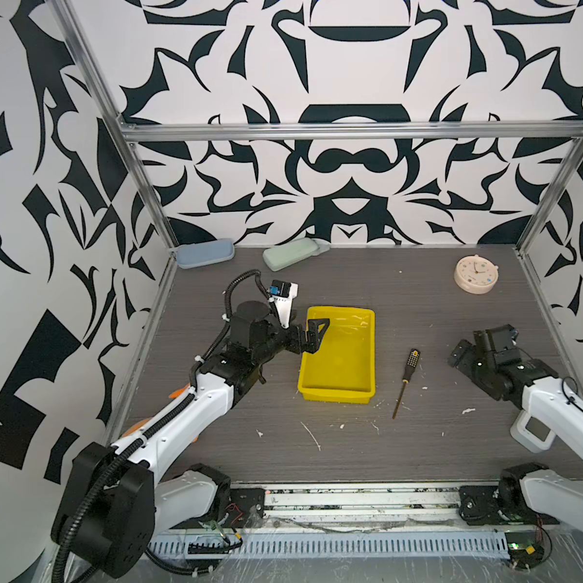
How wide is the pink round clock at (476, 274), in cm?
12.9
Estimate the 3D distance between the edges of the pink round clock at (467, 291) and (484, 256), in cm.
14.0
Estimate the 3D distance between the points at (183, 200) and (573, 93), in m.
1.095
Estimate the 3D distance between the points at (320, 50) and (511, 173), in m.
0.636
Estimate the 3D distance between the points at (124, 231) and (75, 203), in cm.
19.6
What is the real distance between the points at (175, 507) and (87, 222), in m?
0.654
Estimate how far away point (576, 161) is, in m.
1.005
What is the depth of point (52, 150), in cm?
74.2
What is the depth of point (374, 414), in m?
0.886
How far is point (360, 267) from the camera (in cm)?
118.2
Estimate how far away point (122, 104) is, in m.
0.908
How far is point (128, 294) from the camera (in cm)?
101.8
